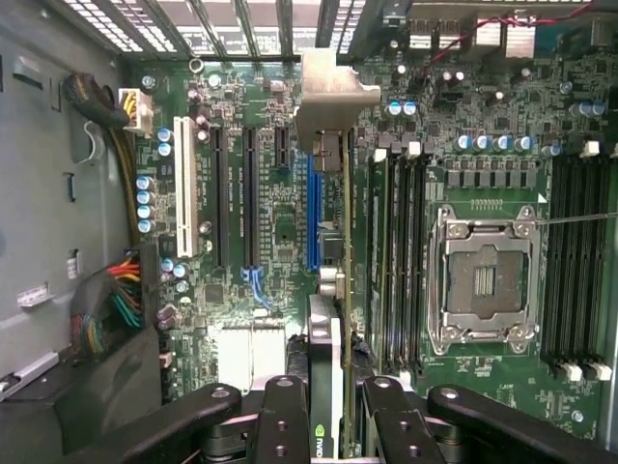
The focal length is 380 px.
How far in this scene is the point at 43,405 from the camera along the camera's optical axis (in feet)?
0.451

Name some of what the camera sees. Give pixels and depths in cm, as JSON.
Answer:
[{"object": "gpu", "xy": [327, 337], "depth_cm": 13.3}]

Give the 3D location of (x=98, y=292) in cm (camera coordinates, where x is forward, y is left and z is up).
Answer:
(19.1, 10.6, -2.8)

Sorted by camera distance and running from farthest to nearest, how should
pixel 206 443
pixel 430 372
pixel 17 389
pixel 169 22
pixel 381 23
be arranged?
pixel 430 372, pixel 381 23, pixel 169 22, pixel 17 389, pixel 206 443

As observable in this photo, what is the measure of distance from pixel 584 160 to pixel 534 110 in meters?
0.045

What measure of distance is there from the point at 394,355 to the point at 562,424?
137mm

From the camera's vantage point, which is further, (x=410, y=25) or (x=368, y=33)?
(x=410, y=25)

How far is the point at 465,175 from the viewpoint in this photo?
244 millimetres

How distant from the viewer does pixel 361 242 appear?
253 millimetres

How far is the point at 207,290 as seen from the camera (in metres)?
0.253

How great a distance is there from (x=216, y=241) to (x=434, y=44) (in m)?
0.184

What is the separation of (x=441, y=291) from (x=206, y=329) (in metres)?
0.161

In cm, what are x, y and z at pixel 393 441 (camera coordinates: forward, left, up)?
(7.9, -1.8, -4.3)

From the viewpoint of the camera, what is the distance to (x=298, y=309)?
0.256 meters

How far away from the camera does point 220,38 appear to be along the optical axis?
0.211 metres

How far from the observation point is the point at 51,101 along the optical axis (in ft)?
0.568

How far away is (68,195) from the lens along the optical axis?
0.611ft

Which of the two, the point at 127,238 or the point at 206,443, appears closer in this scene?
the point at 206,443
